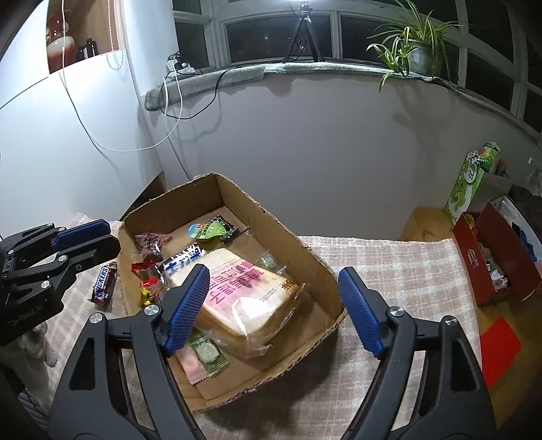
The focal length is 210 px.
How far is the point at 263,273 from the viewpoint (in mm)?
186

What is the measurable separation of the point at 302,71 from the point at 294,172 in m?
0.31

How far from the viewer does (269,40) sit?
3.028 feet

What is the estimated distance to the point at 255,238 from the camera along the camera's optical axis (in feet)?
0.88

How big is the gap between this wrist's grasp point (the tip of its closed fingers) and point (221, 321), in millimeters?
59

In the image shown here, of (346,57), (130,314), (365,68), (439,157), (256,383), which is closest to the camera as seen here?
(256,383)

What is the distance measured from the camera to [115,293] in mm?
216

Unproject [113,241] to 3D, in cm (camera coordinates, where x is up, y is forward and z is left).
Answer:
(-2.0, 11.8, 11.4)

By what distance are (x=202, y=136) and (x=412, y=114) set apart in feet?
2.07

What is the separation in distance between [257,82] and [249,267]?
0.48 metres

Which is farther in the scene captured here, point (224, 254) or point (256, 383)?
point (224, 254)

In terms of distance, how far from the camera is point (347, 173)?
1.947ft

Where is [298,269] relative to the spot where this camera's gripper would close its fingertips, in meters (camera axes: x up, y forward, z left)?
(-0.019, 0.072, -0.025)

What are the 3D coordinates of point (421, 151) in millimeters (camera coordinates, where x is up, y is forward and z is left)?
(185, 482, -443)

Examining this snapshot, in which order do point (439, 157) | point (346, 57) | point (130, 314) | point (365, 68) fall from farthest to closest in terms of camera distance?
point (346, 57) > point (439, 157) > point (365, 68) > point (130, 314)

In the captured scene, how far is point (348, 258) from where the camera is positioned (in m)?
0.23

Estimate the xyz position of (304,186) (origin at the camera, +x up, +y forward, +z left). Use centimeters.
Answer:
(8.7, 65.7, -10.2)

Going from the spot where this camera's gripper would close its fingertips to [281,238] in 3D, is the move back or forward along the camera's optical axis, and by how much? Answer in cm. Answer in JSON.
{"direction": "forward", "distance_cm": 8.0}

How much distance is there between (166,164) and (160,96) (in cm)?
27.3

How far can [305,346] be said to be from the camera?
15.1 cm

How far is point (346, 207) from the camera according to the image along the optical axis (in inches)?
26.72

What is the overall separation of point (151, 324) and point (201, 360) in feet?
0.44

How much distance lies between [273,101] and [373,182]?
385mm

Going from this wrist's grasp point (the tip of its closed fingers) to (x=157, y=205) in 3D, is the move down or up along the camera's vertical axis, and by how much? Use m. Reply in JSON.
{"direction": "up", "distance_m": 0.048}

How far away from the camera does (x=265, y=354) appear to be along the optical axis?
6.30 inches

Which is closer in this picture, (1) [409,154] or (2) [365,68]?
(2) [365,68]

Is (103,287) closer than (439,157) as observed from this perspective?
Yes
